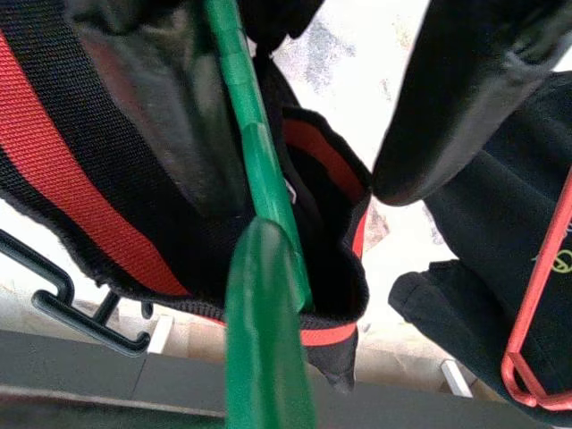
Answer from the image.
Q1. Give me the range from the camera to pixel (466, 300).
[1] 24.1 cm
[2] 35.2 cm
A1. 2

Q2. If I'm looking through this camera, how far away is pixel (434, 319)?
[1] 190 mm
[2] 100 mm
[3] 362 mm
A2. 3

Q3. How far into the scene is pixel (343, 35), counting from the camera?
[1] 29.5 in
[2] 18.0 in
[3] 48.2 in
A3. 1

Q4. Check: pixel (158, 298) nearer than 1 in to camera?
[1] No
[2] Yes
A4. 1

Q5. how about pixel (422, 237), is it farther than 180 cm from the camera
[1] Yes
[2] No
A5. 2

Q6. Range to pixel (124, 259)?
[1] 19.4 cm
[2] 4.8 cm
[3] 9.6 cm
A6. 3

